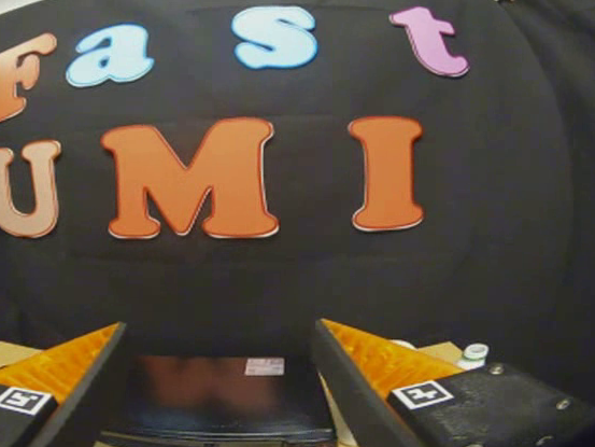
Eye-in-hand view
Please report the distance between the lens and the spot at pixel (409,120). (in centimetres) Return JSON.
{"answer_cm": 74.0}
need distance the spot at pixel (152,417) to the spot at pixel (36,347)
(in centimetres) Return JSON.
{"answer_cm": 69.9}
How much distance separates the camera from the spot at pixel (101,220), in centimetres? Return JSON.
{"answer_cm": 69.4}
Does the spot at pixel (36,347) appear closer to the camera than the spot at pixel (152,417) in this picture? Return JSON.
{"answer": false}
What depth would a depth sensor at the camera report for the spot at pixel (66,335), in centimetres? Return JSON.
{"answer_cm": 72.3}
